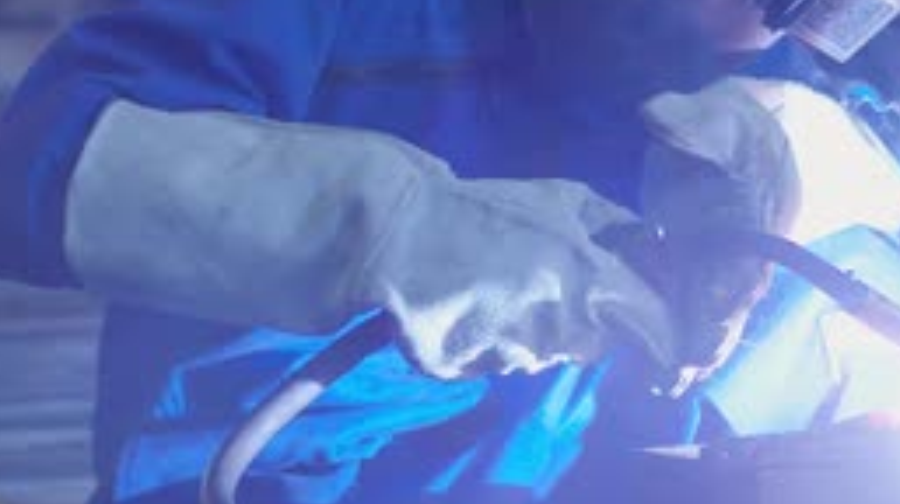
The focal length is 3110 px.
The camera sees the blue protective coverall @ <358, 50> at a depth of 189 cm.
In camera coordinates, the white welding glove @ <348, 243> has a depth of 164 cm.
From where the picture was taken, point <579, 141> is about 193 cm away.
